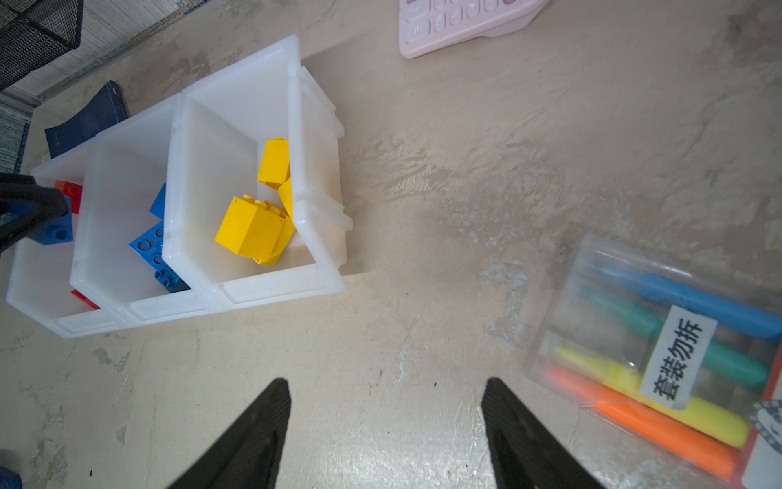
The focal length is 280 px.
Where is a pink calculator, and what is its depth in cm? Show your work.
Position in the image: (436, 23)
Edges: (399, 29), (519, 29)
Size in the image = 519 − 399 = 120 px
True size ≈ 10.5 cm
Distance from the camera = focal length × true size ÷ size in the image = 280 × 10.5 ÷ 120 = 24.5 cm
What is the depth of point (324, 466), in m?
0.222
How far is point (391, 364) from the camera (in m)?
0.219
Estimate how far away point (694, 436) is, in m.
0.147
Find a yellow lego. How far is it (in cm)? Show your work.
Position in the image: (275, 161)
Edges: (271, 187), (282, 139)
Size in the image = √((282 − 271)² + (187 − 139)²) = 49 px
True size ≈ 4.3 cm
Distance from the camera = focal length × true size ÷ size in the image = 280 × 4.3 ÷ 49 = 24.6 cm
